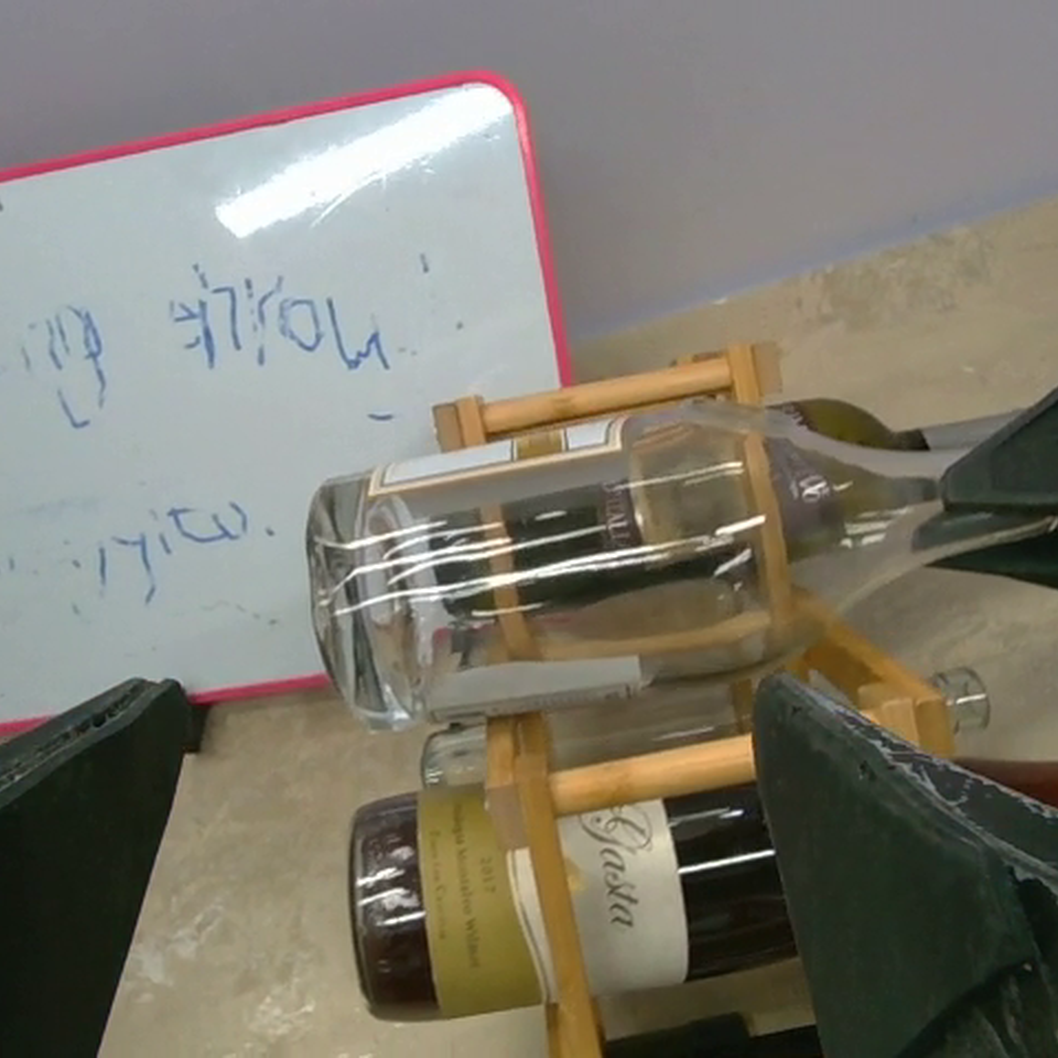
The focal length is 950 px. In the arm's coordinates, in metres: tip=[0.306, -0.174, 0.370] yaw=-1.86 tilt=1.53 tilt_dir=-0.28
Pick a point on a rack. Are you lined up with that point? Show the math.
Rack: at (536, 794)
Where the gripper would land if lowered vertically: (552, 973)
Error right in the picture ≈ 0.000 m
Error up in the picture ≈ 0.036 m
Picture right, in the arm's axes = (cos(yaw), sin(yaw)) = (cos(-1.86), sin(-1.86)) = (-0.285, -0.958)
Picture up, in the arm's axes = (-sin(yaw), cos(yaw)) = (0.958, -0.285)
Move = error right * picture right + error up * picture up = 0.000 * (-0.285, -0.958) + 0.036 * (0.958, -0.285) = (0.034, -0.010) m
Goal = tip + move = (0.306, -0.174) + (0.034, -0.010) = (0.340, -0.184) m
Distance to move = sqrt(0.034^2 + (-0.010)^2) = 0.035 m
Lined up (within 0.02 m)? 0.035 >= 0.02, so no
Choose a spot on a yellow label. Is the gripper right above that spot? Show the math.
Yellow label: at (483, 970)
Where the gripper would land if lowered vertically: (552, 973)
Error right in the picture ≈ -0.023 m
Error up in the picture ≈ 0.009 m
Picture right, in the arm's axes = (cos(yaw), sin(yaw)) = (cos(-1.86), sin(-1.86)) = (-0.285, -0.958)
Picture up, in the arm's axes = (-sin(yaw), cos(yaw)) = (0.958, -0.285)
Move = error right * picture right + error up * picture up = -0.023 * (-0.285, -0.958) + 0.009 * (0.958, -0.285) = (0.015, 0.019) m
Goal = tip + move = (0.306, -0.174) + (0.015, 0.019) = (0.321, -0.155) m
Distance to move = sqrt(0.015^2 + 0.019^2) = 0.024 m
Lined up (within 0.02 m)? 0.024 >= 0.02, so no
